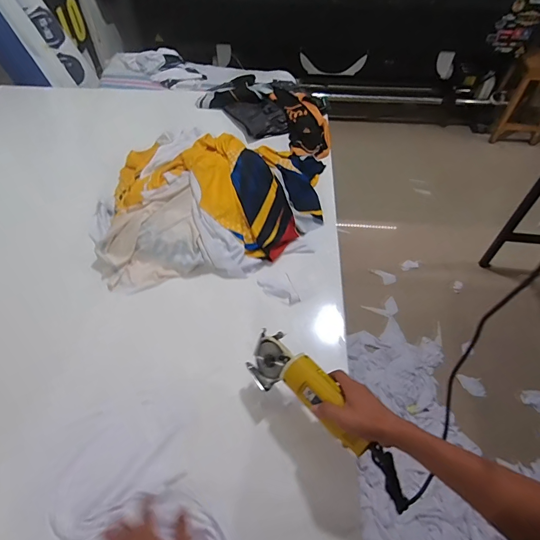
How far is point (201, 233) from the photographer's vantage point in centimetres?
88.0

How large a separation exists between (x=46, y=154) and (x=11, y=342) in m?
0.816

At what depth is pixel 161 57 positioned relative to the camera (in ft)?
5.173

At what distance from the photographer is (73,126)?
1.665m

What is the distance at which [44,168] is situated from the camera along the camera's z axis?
1.644m

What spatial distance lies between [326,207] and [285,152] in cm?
26.7

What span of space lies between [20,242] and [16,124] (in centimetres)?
49.0

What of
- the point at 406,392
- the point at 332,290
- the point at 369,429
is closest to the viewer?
the point at 369,429

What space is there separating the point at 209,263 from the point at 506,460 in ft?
4.753

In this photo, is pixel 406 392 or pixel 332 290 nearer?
pixel 332 290

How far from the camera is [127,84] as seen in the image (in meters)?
1.583

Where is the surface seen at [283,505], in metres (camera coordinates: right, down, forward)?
(0.022, 0.375, 0.598)

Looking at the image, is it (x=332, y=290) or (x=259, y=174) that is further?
(x=259, y=174)

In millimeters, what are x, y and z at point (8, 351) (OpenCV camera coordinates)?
(-956, 299, 1370)

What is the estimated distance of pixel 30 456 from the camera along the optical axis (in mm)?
626

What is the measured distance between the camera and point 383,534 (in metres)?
1.275

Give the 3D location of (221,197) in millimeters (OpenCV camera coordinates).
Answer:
(-118, -176, 915)

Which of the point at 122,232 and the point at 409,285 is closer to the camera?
the point at 122,232

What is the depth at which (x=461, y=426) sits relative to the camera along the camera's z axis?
1498 millimetres

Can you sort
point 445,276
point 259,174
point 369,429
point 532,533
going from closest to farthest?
point 532,533 < point 369,429 < point 259,174 < point 445,276

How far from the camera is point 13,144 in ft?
5.136

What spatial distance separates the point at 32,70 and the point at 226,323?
4.910ft

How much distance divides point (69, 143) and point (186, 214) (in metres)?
1.129
